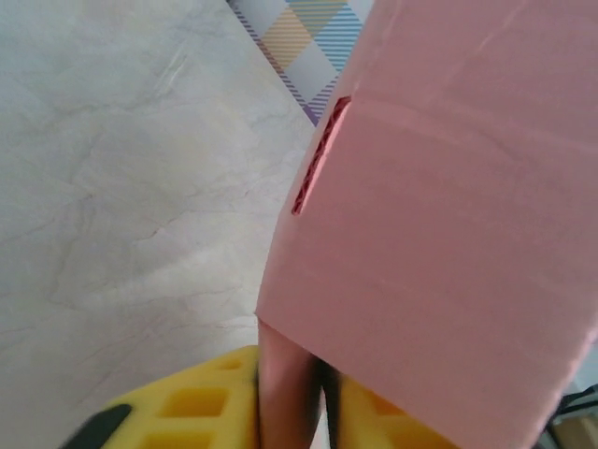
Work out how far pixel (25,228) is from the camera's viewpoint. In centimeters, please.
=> About 23.0 centimeters
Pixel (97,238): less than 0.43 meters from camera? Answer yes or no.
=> Yes
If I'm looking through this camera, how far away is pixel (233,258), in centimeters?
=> About 34.7 centimeters
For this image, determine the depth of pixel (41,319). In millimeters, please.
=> About 210 millimeters
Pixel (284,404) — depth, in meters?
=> About 0.067 meters
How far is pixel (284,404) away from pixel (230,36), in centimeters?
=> About 67.1 centimeters
